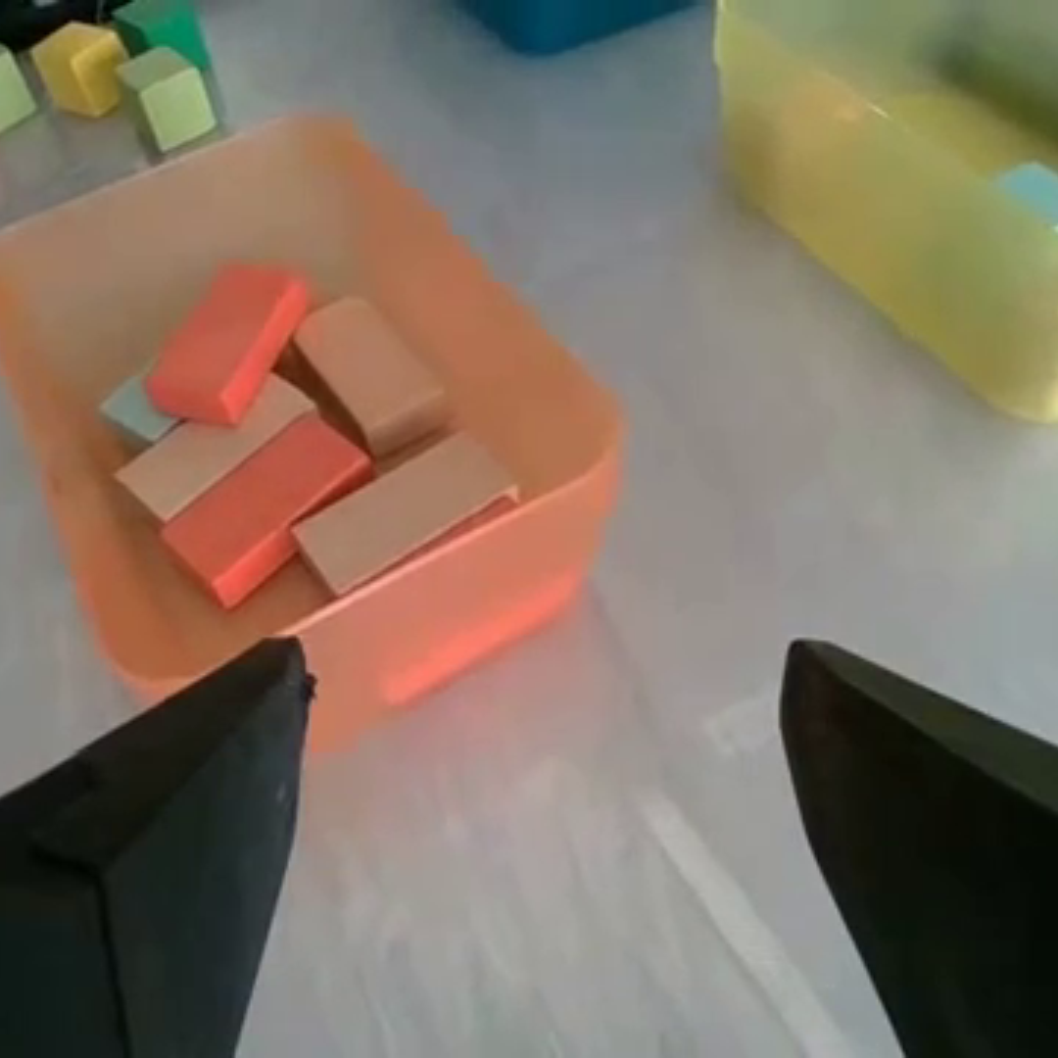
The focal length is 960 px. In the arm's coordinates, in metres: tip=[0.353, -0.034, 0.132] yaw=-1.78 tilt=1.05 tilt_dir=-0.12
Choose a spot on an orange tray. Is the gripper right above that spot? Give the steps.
Orange tray: pixel (483, 589)
Going straight down, the gripper lands at: (593, 987)
Error right in the image: about -0.017 m
Error up in the image: about 0.076 m
Image right, in the arm's axes = (cos(yaw), sin(yaw)) = (cos(-1.78), sin(-1.78)) = (-0.208, -0.978)
Image up, in the arm's axes = (-sin(yaw), cos(yaw)) = (0.978, -0.208)
Move = error right * image right + error up * image up = -0.017 * (-0.208, -0.978) + 0.076 * (0.978, -0.208) = (0.078, 0.001) m
Target = tip + move = (0.353, -0.034) + (0.078, 0.001) = (0.431, -0.033) m
Length of the move = sqrt(0.078^2 + 0.001^2) = 0.078 m
Lined up (within 0.02 m)? 0.078 >= 0.02, so no
